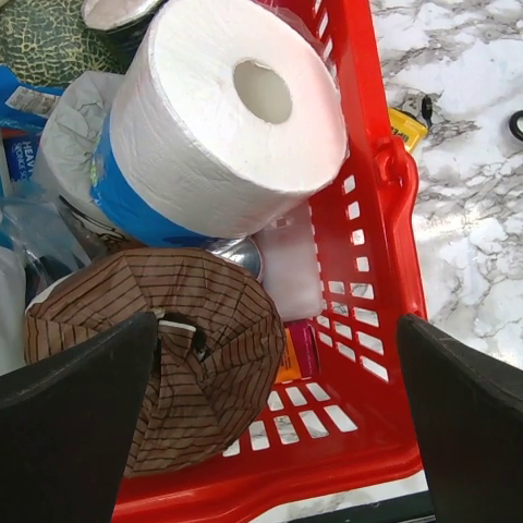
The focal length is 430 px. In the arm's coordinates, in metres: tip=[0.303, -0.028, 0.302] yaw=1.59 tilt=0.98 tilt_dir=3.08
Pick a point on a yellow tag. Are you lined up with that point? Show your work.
Yellow tag: at (410, 130)
Going straight down, the gripper lands at: (262, 317)
Gap right in the picture: about 0.158 m
Gap up in the picture: about 0.185 m
Picture right, in the arm's axes = (cos(yaw), sin(yaw)) = (cos(1.59), sin(1.59)) = (-0.019, 1.000)
Picture up, in the arm's axes = (-sin(yaw), cos(yaw)) = (-1.000, -0.019)
Move = gap right * picture right + gap up * picture up = 0.158 * (-0.019, 1.000) + 0.185 * (-1.000, -0.019) = (-0.188, 0.154) m
Goal = tip + move = (0.303, -0.028) + (-0.188, 0.154) = (0.115, 0.126) m
Length of the move = sqrt((-0.188)^2 + 0.154^2) = 0.243 m
Lined up (within 0.02 m)? 0.243 >= 0.02, so no
